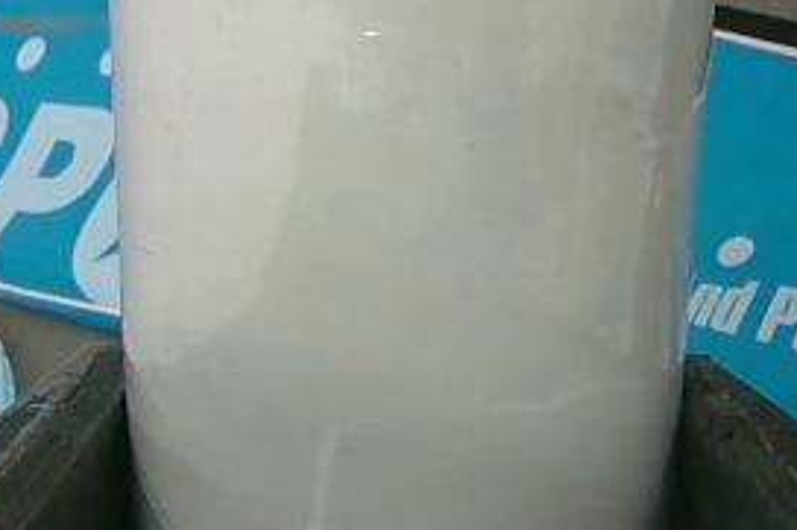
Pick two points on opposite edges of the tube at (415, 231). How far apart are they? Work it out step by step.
Physical size ≈ 5.4 cm
Opposite edges: (124, 231), (684, 231)
Size in the image = 684 - 124 = 560 px
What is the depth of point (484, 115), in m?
0.097
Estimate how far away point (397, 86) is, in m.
0.096
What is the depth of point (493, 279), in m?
0.101
